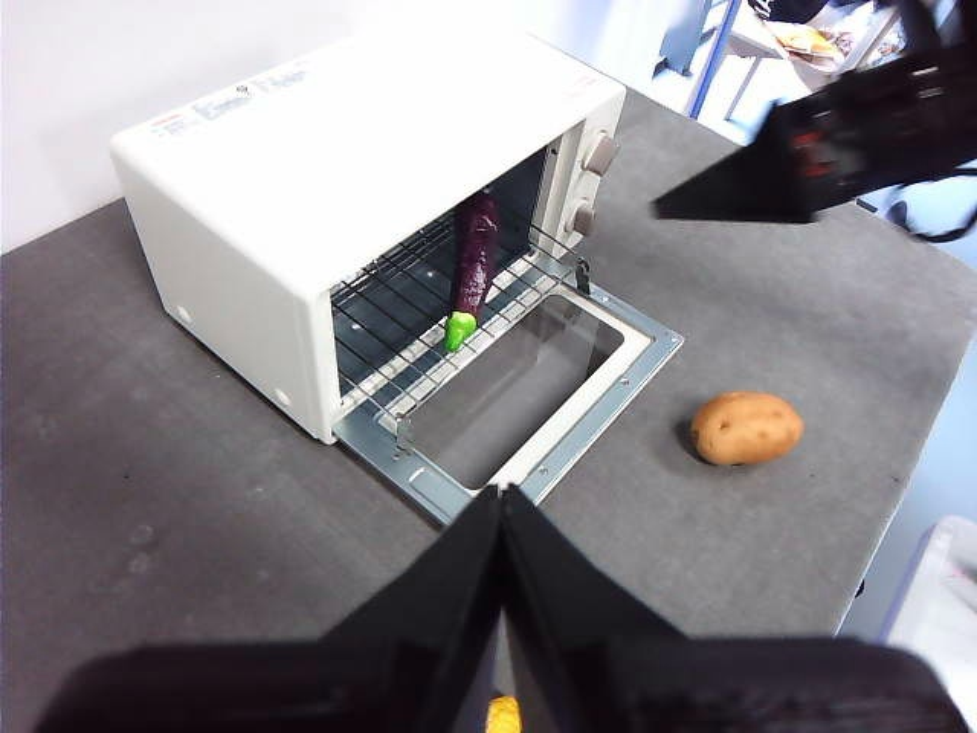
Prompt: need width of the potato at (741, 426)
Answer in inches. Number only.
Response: 2.4

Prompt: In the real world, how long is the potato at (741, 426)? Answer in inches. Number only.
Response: 3.6

